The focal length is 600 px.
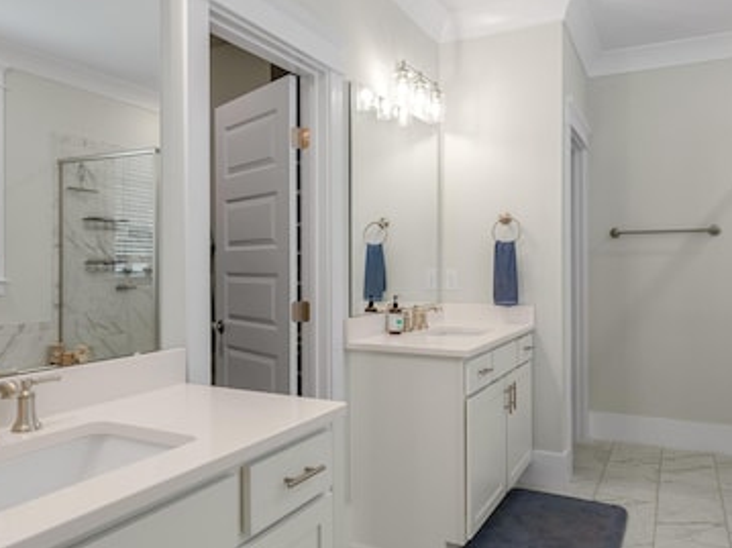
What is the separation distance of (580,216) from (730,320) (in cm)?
111

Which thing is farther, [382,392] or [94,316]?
[382,392]

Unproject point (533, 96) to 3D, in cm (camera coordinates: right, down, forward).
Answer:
(90, -95, 322)

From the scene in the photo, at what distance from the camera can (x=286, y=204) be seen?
2.43 meters

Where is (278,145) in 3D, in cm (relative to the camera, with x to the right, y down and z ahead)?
(-36, -53, 247)

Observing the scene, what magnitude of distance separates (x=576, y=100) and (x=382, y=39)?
55.3 inches

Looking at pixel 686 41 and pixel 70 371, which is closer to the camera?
pixel 70 371

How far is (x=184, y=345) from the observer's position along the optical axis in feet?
5.53

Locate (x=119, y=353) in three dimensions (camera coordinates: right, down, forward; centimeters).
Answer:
(-62, 20, 152)

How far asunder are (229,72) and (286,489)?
107 inches

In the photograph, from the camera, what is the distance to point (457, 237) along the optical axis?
3436mm

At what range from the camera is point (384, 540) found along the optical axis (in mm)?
2476

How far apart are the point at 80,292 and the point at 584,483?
2844mm

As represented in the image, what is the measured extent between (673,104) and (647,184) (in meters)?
0.53

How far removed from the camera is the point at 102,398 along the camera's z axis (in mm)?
1451

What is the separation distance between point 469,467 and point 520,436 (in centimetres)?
75

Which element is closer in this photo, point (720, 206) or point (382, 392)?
point (382, 392)

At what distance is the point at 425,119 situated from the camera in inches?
123

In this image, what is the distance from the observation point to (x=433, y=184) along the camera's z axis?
3.35m

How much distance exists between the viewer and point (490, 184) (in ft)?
11.0

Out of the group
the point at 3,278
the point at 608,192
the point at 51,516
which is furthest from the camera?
the point at 608,192

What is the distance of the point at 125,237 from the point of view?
154 centimetres

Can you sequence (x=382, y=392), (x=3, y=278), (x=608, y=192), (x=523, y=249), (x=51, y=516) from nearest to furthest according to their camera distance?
(x=51, y=516) < (x=3, y=278) < (x=382, y=392) < (x=523, y=249) < (x=608, y=192)
